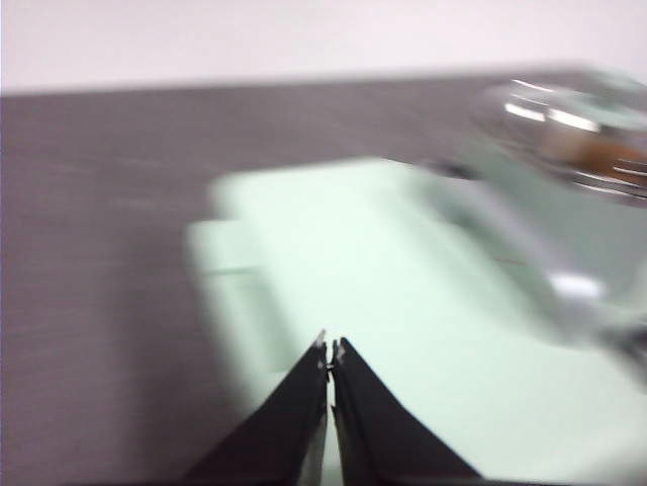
Q1. depth check: the spot at pixel column 601, row 67 beyond the spot at pixel column 497, row 209?
A1. Yes

Q2. What's the camera depth reading for the spot at pixel column 59, row 56? Reply in plain English.
A2. Close to 57.1 centimeters.

Q3. Could you estimate how much farther the spot at pixel column 590, row 47 is from the camera than the spot at pixel column 540, row 421? Reply in plain English.
A3. Approximately 71.9 centimeters.

Q4. Distance of the spot at pixel column 496, row 308 from the lens? Reply in plain English.
A4. 26.4 centimeters, roughly.

Q5. how far away is the spot at pixel column 83, row 386 from the camera in this shot
Reply in plain English.
A5. Approximately 29.1 centimeters.

Q6. dist the spot at pixel column 590, row 47 to the spot at pixel column 59, row 56? Reply in plain English.
A6. Roughly 94.9 centimeters in a straight line.

